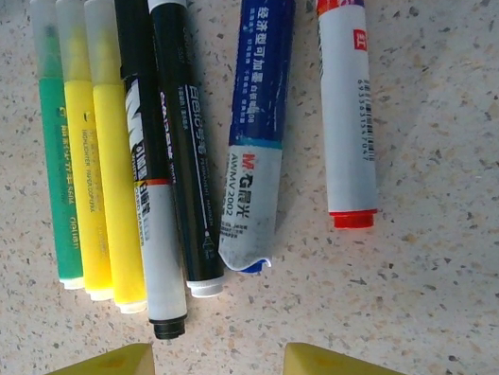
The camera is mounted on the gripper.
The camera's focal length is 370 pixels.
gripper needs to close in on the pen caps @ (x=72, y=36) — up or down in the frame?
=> up
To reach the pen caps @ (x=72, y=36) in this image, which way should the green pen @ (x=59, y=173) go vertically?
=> up
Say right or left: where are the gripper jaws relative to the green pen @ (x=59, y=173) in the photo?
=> right
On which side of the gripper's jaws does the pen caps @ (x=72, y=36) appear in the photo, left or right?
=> left
